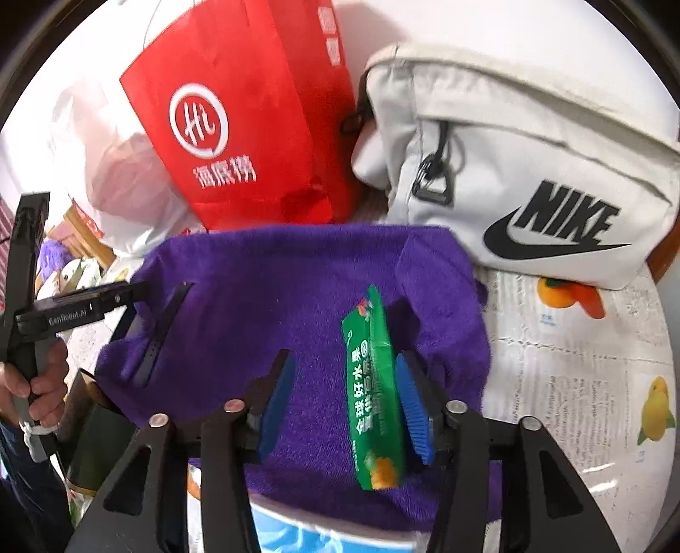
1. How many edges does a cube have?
A cube has twelve edges.
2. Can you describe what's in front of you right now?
I see a purple cloth spread on a table covered with a fruit-and-text patterned cover, with a slim packet standing between my gripper's fingers. Behind the cloth are a paper bag, a bag with a sports logo and a pale plastic bag. At the left, a person's hand is holding a black device.
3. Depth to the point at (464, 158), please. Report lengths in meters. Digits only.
0.154
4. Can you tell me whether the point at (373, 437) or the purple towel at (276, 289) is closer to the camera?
point at (373, 437)
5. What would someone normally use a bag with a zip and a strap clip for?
It is normally used for carrying personal belongings around.
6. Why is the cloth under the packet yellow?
The cloth under the packet is actually purple, not yellow.
